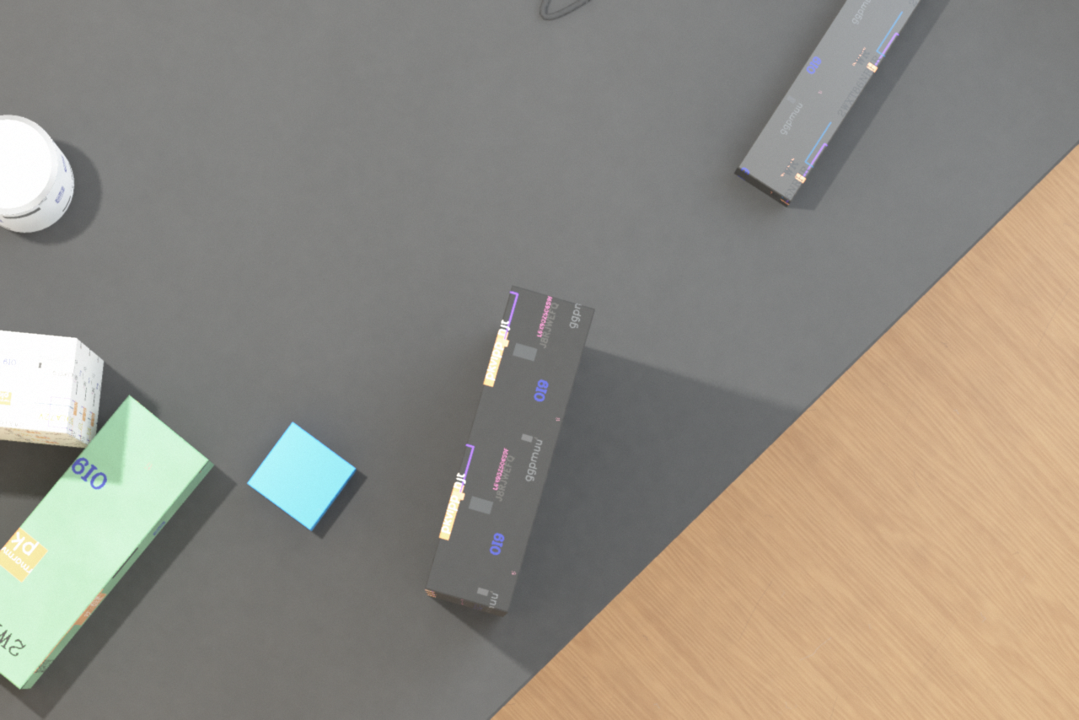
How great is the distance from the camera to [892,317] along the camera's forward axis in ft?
9.236

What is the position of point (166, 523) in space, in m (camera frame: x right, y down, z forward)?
(-0.255, 0.112, 2.795)

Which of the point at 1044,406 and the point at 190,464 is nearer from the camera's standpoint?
the point at 190,464

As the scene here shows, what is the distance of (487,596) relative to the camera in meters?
2.501

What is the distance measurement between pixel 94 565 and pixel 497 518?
35.0 centimetres

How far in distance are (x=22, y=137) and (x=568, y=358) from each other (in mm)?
424

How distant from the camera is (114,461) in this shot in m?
2.729

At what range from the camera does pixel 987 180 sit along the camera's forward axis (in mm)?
2823

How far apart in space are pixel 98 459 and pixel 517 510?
1.178 ft

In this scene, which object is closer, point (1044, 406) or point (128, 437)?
point (128, 437)

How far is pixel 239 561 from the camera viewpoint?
2.794 metres

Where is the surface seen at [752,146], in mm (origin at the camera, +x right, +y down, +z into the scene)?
(145, -145, 2784)

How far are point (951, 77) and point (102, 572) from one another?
674 millimetres

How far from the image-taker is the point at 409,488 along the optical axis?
2.800 m

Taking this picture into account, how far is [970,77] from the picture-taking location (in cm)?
282.8

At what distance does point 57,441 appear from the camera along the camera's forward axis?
2.735 metres

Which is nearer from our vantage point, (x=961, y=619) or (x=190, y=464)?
(x=190, y=464)
